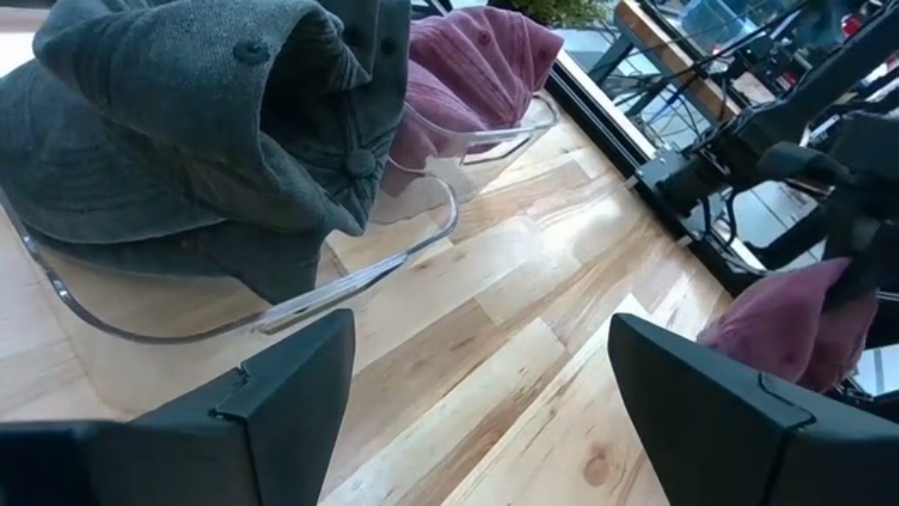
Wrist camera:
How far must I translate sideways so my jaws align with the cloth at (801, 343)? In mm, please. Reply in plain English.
Measured left/right from the fingertips, the cloth at (801, 343) sits 247 millimetres right.

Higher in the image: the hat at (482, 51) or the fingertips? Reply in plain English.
In the image, the hat at (482, 51) appears higher than the fingertips.

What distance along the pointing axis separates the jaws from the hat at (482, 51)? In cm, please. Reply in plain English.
The hat at (482, 51) lies ahead of the gripper tips, along the gripper axis, by 27.4 centimetres.

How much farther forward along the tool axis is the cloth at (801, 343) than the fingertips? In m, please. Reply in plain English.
Only counting the approach direction, the cloth at (801, 343) is forward of the fingertip plane by 0.196 metres.

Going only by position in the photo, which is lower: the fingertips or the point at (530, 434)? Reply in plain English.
In the photo, the point at (530, 434) appears lower than the fingertips.

